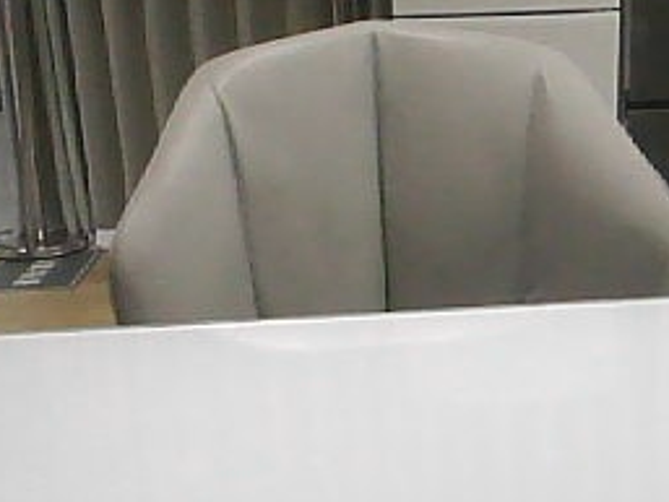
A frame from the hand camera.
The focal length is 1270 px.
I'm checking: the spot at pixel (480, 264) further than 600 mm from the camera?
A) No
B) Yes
B) Yes
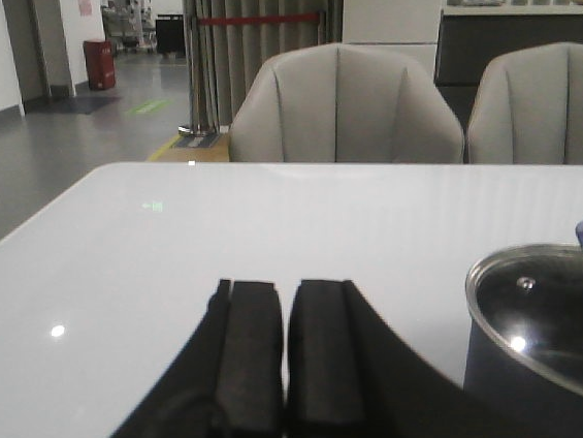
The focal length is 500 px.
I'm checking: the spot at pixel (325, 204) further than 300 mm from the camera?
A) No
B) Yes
B) Yes
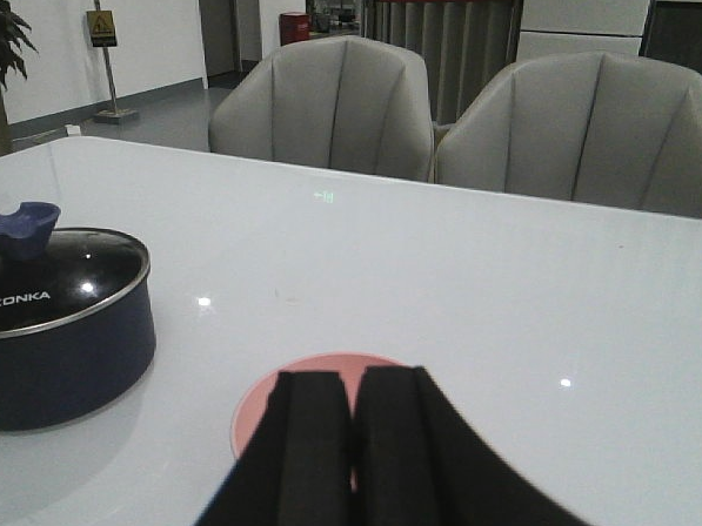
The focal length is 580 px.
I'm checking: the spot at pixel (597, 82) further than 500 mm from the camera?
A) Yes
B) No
A) Yes
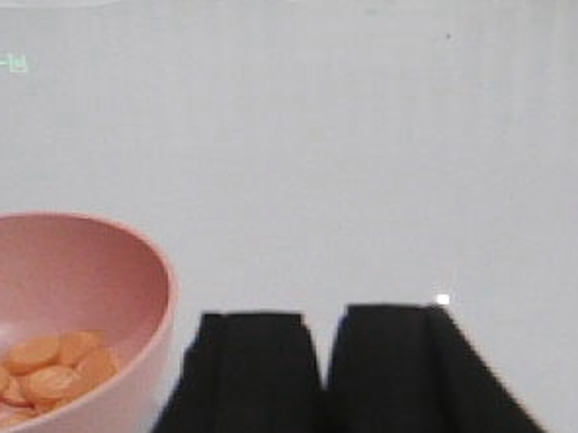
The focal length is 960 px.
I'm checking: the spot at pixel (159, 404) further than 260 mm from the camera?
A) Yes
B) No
A) Yes
